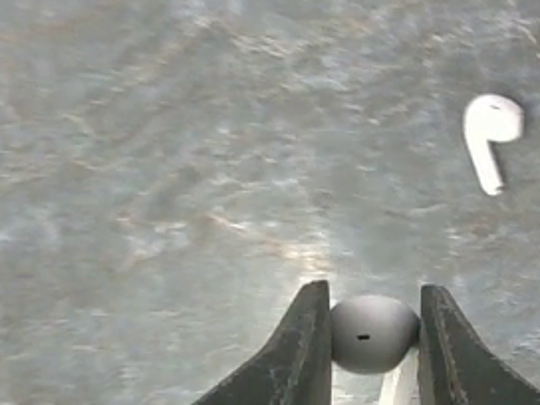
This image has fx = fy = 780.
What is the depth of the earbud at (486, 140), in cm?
25.3
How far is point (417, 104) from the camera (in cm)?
26.5
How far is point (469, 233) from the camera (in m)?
0.259
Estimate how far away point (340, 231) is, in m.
0.270
